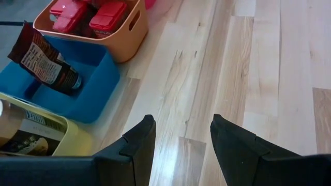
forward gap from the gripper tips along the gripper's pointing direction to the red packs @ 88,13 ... 25 centimetres
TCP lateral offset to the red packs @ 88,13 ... Left: 16 centimetres
